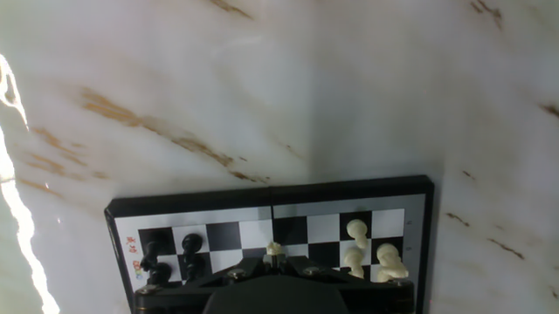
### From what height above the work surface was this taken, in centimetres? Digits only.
23.9

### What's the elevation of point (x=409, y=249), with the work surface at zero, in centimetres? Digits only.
1.5

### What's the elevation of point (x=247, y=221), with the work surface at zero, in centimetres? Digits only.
1.5

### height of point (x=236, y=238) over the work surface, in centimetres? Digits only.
1.5

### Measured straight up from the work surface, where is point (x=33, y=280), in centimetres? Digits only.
0.0

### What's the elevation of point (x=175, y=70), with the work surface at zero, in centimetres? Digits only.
0.0

